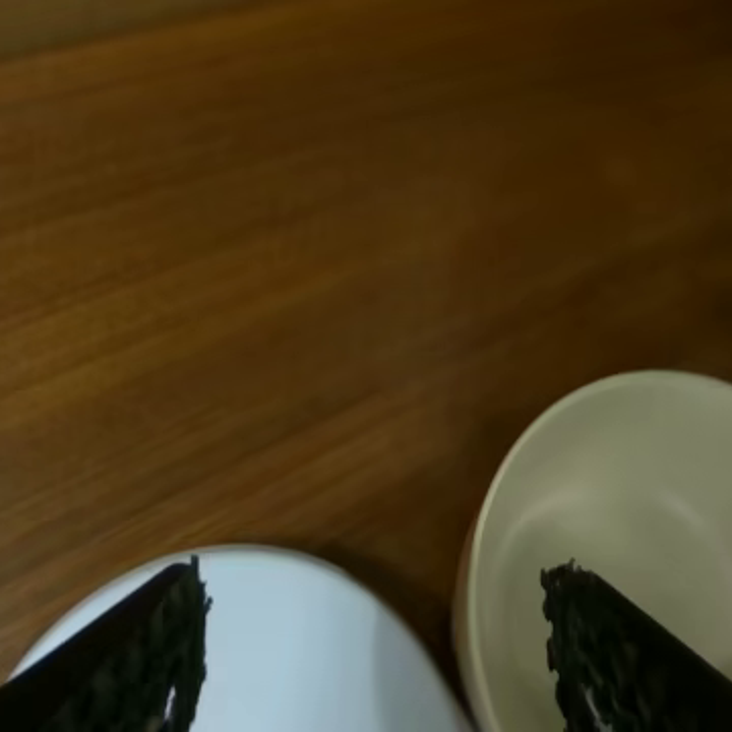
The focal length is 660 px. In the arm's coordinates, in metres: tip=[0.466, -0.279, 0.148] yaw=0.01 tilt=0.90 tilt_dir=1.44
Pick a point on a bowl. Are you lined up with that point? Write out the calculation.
Bowl: pixel (667, 484)
Spot straight below the gripper: (316, 641)
Gap right in the picture ≈ 0.150 m
Gap up in the picture ≈ 0.067 m
Picture right, in the arm's axes = (cos(yaw), sin(yaw)) = (cos(0.01), sin(0.01)) = (1.000, 0.010)
Picture up, in the arm's axes = (-sin(yaw), cos(yaw)) = (-0.010, 1.000)
Move = gap right · picture right + gap up · picture up = 0.150 · (1.000, 0.010) + 0.067 · (-0.010, 1.000) = (0.149, 0.069) m
Target = tip + move = (0.466, -0.279) + (0.149, 0.069) = (0.615, -0.210) m
Length of the move = √(0.149² + 0.069²) = 0.164 m
Lined up (within 0.02 m)? 0.164 ≥ 0.02, so no
